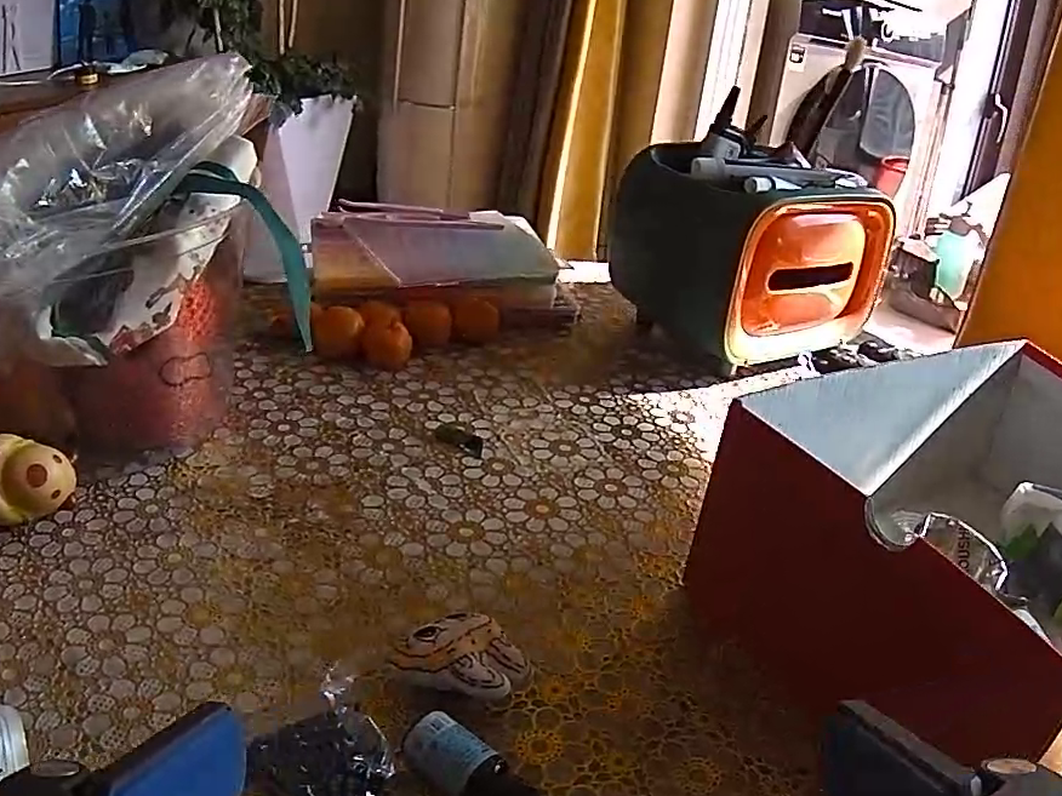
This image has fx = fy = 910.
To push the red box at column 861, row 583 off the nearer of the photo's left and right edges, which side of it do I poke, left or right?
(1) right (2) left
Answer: 2
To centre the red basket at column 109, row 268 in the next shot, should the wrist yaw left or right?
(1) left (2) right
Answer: 1
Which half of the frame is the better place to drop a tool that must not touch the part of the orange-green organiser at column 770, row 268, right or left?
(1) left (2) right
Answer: 1
